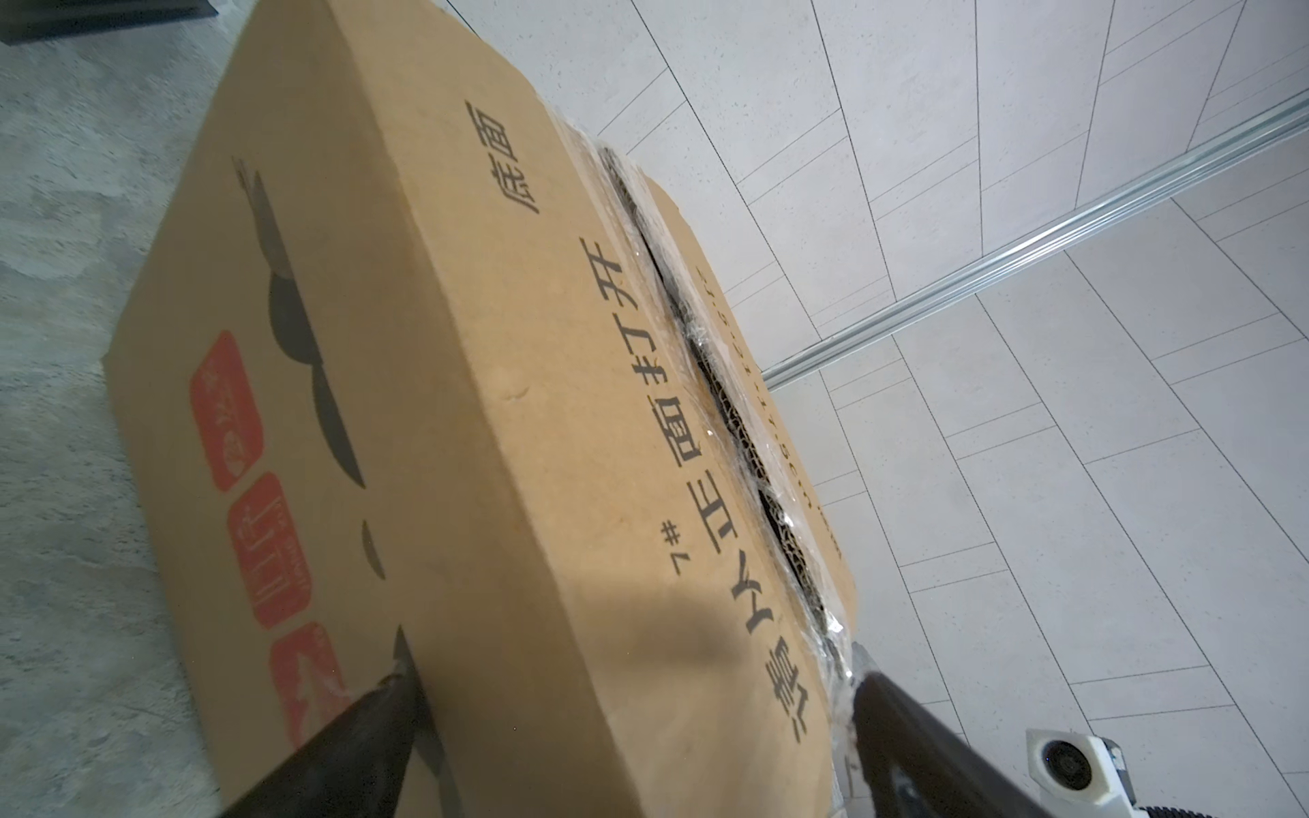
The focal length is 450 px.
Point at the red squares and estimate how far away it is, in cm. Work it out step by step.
Position in the image: (243, 455)
Opposite edges: (207, 353), (244, 473)
Apparent span = √((244 - 207)² + (473 - 353)²) = 126 px
Actual span ≈ 3.7 cm
Distance = focal length · actual span / apparent span = 450 · 3.7 / 126 = 13.2 cm
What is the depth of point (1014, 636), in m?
0.62
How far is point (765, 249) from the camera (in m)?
0.67
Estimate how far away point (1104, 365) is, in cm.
63.7
